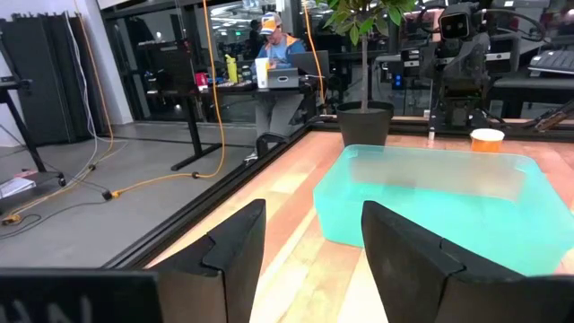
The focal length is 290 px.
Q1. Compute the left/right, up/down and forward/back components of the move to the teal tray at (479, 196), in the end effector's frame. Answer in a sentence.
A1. The hand-frame displacement from the fingertips to the teal tray at (479, 196) is 0.268 m right, 0.134 m down and 0.287 m forward.

